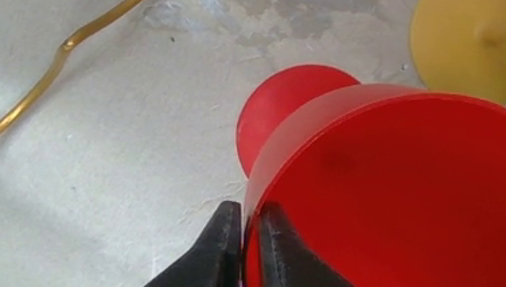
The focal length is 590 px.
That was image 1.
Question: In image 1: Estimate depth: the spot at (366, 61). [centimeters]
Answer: 29.3 centimeters

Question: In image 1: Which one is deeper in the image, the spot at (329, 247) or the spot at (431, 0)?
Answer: the spot at (431, 0)

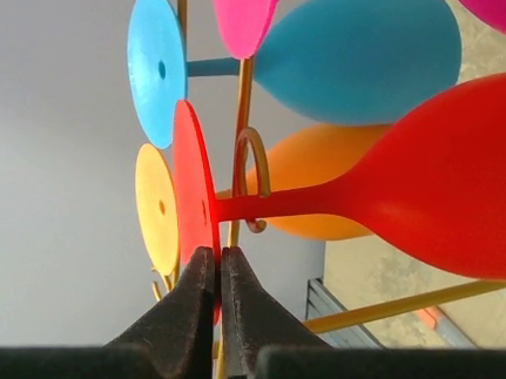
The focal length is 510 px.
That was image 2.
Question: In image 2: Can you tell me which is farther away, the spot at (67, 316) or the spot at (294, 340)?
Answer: the spot at (67, 316)

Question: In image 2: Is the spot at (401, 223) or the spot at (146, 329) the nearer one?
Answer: the spot at (146, 329)

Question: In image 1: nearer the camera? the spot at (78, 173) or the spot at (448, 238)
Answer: the spot at (448, 238)

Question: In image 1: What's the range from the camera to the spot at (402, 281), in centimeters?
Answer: 16.7 centimeters

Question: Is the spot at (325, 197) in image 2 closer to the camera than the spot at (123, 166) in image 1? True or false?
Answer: true

